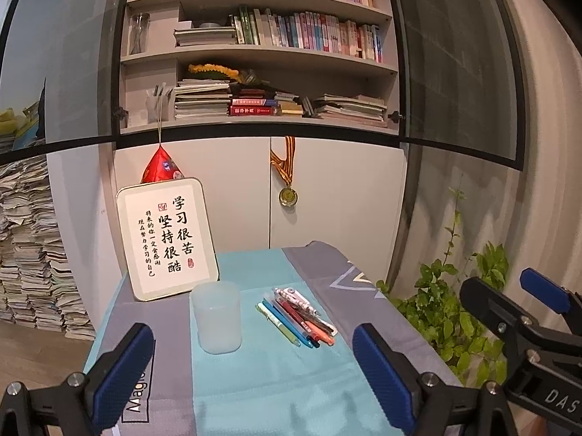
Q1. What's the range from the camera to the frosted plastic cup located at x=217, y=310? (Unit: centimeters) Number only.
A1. 33.3

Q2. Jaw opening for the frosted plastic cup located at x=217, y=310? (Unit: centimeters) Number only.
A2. 6.4

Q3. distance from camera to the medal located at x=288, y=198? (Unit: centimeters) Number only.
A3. 80.6

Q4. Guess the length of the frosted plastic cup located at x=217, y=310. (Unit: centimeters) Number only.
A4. 11.2

